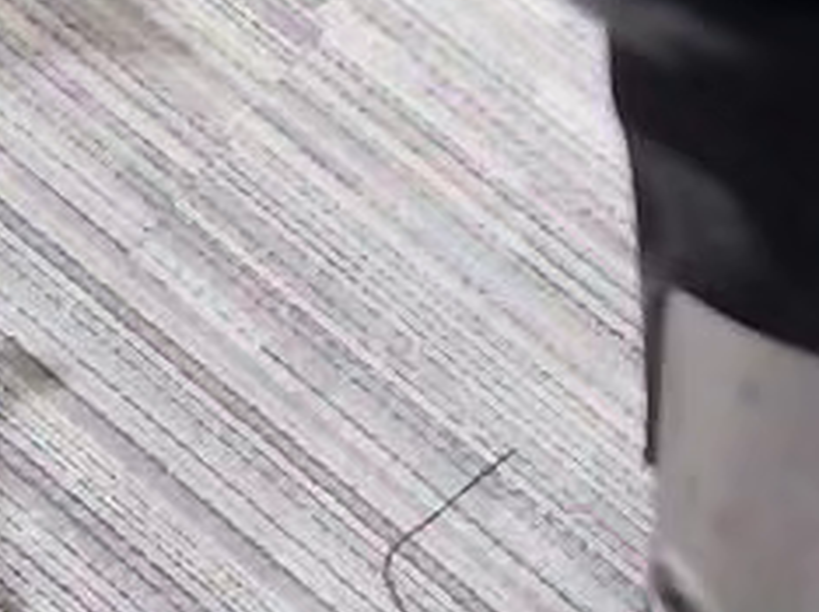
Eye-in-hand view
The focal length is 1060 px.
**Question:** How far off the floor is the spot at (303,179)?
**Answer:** 0 cm

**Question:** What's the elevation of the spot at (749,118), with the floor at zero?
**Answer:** 48 cm

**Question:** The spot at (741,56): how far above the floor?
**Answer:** 49 cm

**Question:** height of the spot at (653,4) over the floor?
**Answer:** 49 cm

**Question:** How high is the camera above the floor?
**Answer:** 54 cm

